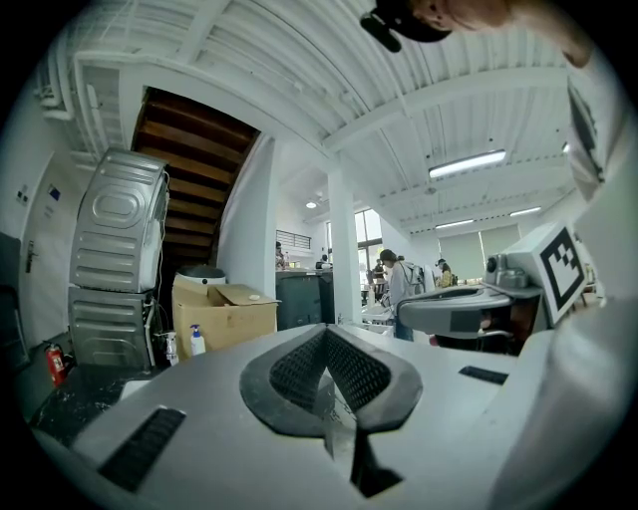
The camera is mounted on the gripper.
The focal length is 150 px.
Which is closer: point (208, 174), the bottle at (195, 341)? The bottle at (195, 341)
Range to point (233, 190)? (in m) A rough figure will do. 2.05 metres
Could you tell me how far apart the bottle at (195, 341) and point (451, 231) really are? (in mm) 6963 millimetres
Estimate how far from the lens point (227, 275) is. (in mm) 1775 millimetres
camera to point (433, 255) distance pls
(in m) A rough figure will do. 5.02 metres
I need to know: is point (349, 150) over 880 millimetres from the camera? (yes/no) Yes
